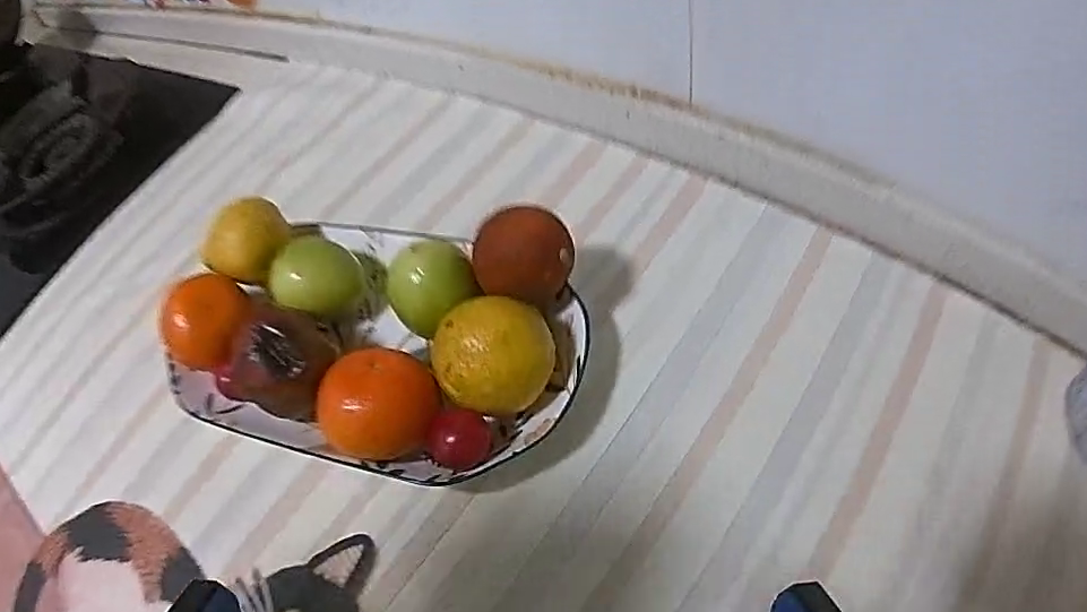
Query: Jaw opening for the small orange at pixel 378,395? No need to be exact.
Result: Just about 0.06 m.
Query: Identify whichever of the oval patterned plate at pixel 378,328 and the small orange at pixel 378,395 lies farther from the camera.
Result: It's the oval patterned plate.
